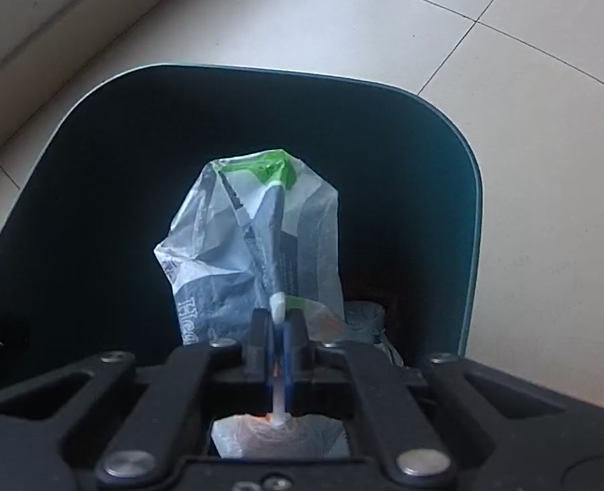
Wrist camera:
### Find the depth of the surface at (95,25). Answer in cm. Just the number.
69.0

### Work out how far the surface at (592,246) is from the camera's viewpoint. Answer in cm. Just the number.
47.5

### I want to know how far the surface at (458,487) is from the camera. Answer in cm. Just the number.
5.7

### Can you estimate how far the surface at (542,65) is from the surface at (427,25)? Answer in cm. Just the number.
17.5

